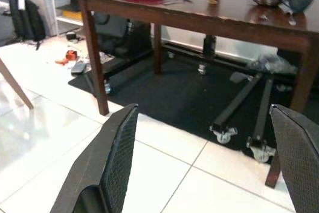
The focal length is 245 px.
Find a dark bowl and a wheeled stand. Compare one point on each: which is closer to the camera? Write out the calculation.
Dark bowl: pixel (298, 1), depth ≈ 79.2 cm
Wheeled stand: pixel (262, 114), depth ≈ 117.4 cm
Depths: 79.2 < 117.4
Answer: dark bowl
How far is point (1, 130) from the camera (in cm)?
119.2
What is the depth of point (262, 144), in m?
1.04
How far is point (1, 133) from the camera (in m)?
1.17
